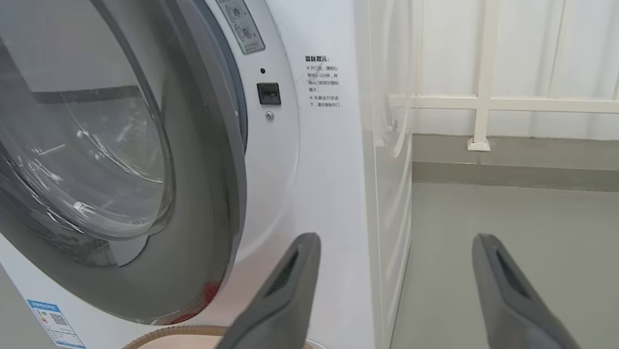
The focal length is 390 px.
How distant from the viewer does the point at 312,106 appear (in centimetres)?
38.5

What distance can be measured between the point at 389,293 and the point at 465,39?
974mm

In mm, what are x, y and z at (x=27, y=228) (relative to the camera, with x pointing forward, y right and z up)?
(555, -358, -72)

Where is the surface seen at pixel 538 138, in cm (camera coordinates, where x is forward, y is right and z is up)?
(128.5, 82.0, 13.8)

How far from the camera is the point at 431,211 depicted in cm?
105.9

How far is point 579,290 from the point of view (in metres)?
0.696

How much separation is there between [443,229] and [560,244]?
295 mm

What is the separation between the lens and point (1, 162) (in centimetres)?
54.4

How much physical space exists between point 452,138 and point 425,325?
0.840 metres

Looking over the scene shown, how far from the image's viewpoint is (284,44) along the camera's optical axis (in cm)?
37.2

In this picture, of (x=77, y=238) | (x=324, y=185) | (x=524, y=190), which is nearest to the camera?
(x=324, y=185)

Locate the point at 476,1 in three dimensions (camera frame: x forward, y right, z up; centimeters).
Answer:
(117.5, 51.6, 54.2)

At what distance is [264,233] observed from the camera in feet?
1.583

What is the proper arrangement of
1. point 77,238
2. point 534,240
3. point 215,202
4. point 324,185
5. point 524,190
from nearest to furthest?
point 215,202 < point 324,185 < point 77,238 < point 534,240 < point 524,190

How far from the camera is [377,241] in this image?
1.529 feet

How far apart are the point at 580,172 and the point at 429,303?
70.4 centimetres

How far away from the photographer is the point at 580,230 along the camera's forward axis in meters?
0.880

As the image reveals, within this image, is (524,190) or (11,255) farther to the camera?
(524,190)

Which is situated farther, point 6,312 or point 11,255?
point 6,312

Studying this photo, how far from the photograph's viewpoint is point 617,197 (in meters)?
0.998

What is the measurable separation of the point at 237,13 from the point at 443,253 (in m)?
0.702

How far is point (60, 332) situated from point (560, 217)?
1.149 m

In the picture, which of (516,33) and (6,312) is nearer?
(6,312)
